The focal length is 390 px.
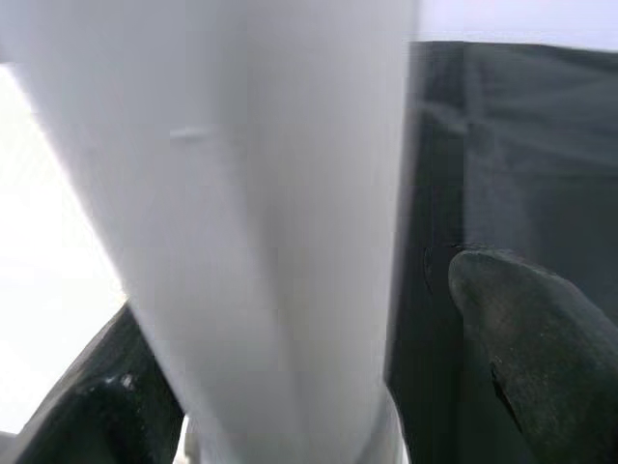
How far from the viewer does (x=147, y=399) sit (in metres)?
0.066

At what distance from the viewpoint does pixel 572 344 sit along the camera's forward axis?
0.063 m

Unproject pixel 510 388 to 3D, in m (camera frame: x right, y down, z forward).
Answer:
(0.039, 0.031, 0.074)

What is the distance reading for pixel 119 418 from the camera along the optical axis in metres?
0.061

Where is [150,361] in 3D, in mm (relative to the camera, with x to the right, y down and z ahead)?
(-27, 23, 67)

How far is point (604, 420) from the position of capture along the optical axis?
54 millimetres

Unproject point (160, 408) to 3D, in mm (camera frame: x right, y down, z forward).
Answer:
(-26, 32, 70)

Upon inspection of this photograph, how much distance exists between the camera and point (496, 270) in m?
0.079

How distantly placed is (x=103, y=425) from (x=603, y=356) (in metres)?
0.076

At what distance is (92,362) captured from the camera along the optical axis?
60 mm

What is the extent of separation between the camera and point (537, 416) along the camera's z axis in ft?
0.224

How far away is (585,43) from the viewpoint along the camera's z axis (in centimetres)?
39.7

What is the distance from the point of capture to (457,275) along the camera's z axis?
0.092 m
